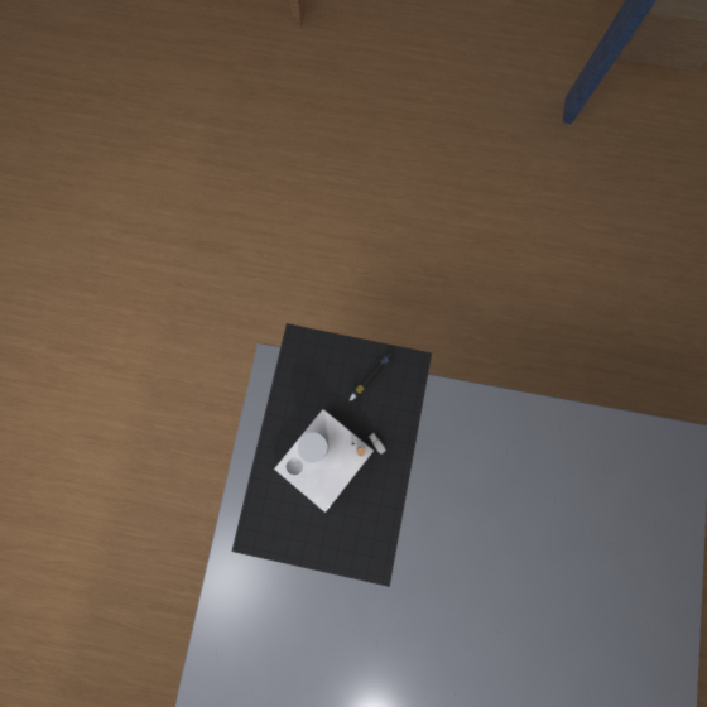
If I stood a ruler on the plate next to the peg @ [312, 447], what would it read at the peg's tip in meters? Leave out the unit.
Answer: 0.05
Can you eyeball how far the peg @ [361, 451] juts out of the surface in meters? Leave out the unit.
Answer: 0.05
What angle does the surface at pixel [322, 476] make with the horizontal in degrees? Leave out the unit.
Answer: 0
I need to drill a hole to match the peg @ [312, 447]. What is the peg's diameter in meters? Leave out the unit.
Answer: 0.05
